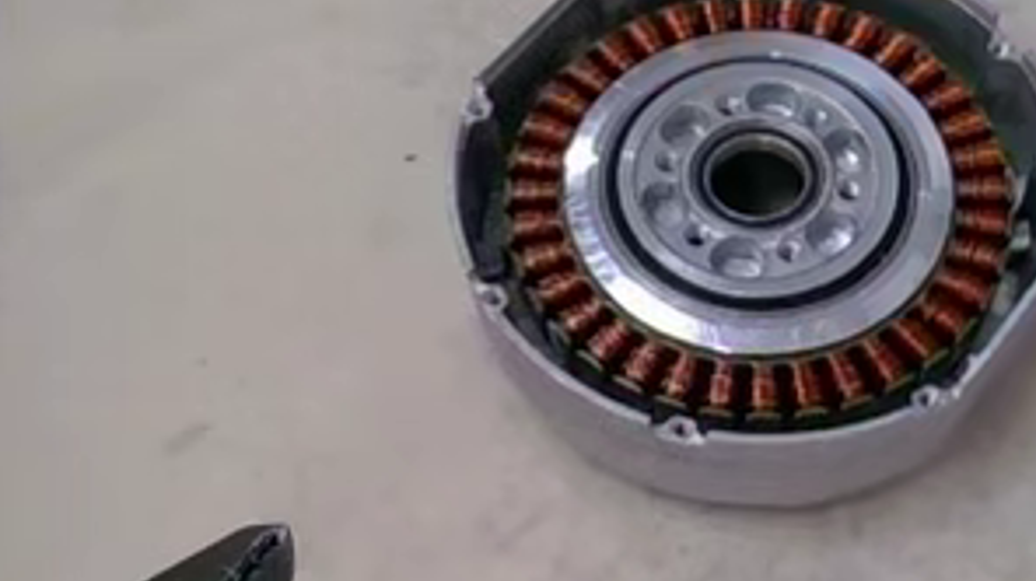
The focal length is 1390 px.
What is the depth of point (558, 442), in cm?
21.4
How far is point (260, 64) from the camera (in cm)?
25.2
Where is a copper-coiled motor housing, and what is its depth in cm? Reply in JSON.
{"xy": [750, 253], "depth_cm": 20.3}
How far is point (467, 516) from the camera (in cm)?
21.0
